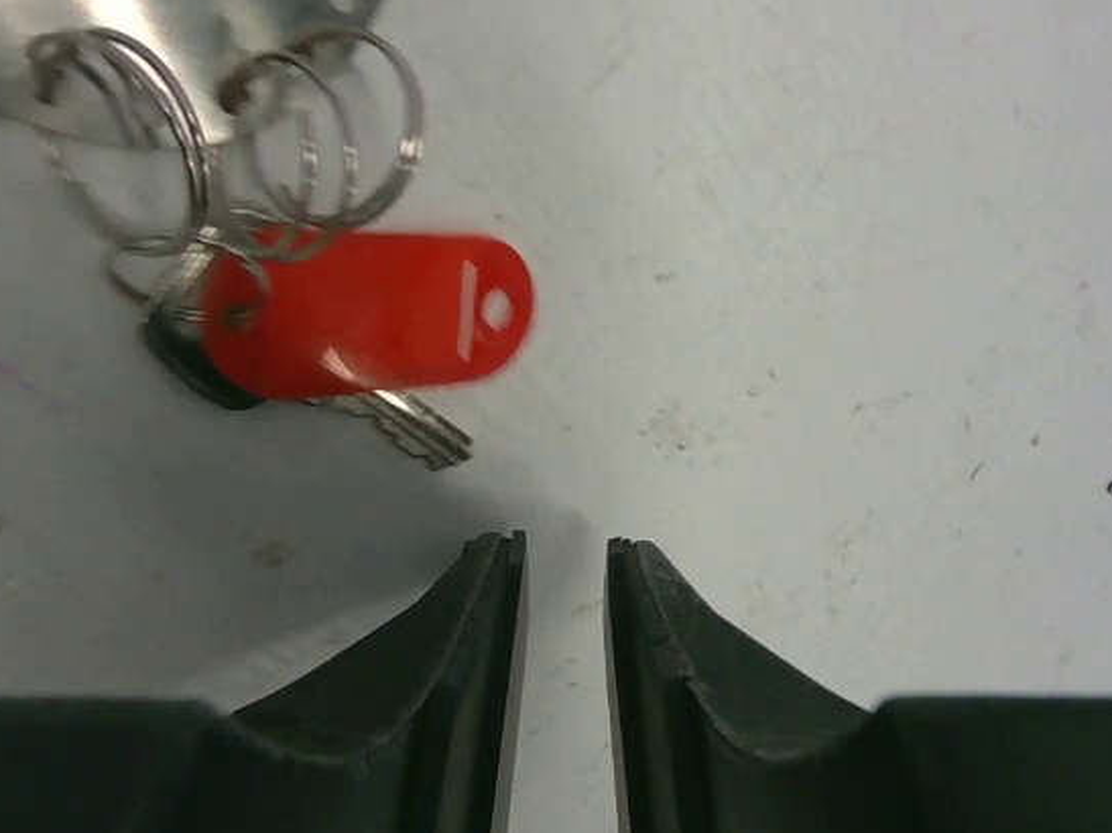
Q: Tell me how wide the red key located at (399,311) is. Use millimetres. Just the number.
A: 21
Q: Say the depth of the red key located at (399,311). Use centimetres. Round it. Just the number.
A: 12
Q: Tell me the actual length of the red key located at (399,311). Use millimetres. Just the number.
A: 48
